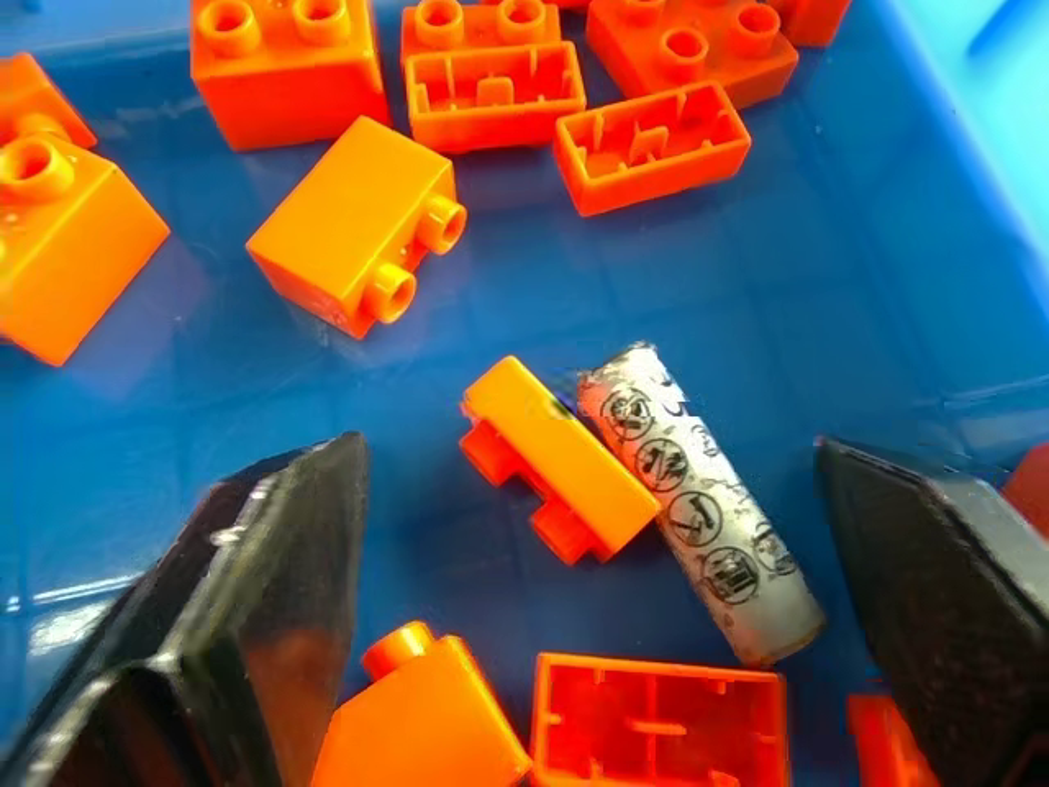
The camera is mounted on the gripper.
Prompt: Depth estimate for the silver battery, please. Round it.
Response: 4 inches

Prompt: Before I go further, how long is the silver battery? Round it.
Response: 2 inches

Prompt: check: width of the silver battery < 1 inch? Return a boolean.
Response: true

